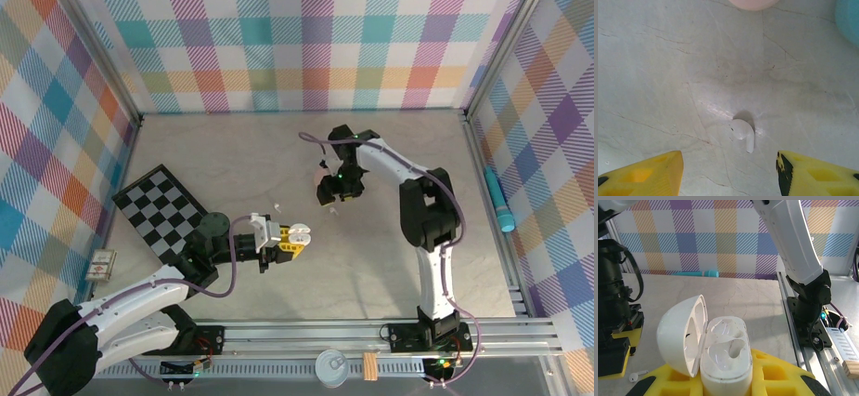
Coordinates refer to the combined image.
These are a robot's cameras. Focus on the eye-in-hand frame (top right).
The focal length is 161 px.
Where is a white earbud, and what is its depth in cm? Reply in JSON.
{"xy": [744, 131], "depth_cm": 13.2}
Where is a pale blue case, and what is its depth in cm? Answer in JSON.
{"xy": [848, 18], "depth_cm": 6.8}
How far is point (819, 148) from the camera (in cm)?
12.0
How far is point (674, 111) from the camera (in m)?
0.14
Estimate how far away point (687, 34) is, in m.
0.11
